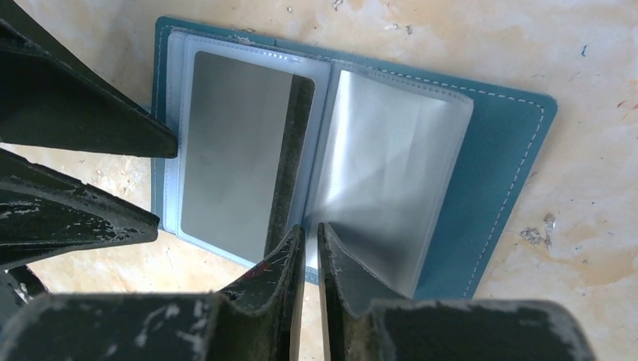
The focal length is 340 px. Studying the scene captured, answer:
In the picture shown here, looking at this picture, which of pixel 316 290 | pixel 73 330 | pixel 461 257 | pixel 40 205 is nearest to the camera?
pixel 73 330

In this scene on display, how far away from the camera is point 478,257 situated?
0.132 m

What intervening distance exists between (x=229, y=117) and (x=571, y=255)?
145 mm

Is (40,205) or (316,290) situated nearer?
(40,205)

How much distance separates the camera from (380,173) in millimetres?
129

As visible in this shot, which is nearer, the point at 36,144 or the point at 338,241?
the point at 338,241

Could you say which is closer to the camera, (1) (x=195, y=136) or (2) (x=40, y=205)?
(2) (x=40, y=205)

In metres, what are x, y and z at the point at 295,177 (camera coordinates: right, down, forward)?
(-0.010, -0.001, 0.141)

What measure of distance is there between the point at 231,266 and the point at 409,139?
112mm

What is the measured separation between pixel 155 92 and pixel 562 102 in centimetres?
16.4

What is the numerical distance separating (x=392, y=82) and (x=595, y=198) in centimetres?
8.2

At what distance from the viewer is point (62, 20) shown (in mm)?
165

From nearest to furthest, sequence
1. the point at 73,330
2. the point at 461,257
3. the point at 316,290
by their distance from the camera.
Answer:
the point at 73,330 < the point at 461,257 < the point at 316,290

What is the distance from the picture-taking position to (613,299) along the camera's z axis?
0.405ft

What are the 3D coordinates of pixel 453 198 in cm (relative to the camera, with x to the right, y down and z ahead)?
(5.2, 0.7, 12.9)

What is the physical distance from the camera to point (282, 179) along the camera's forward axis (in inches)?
5.62

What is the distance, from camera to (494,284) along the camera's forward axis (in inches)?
5.34

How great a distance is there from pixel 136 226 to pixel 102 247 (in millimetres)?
16

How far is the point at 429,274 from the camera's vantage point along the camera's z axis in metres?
0.140

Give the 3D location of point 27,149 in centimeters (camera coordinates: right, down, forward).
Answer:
(-17.4, -1.8, 19.9)

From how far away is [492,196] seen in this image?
0.410 feet

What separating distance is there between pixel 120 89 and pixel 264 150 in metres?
0.085

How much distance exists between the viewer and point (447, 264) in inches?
5.39
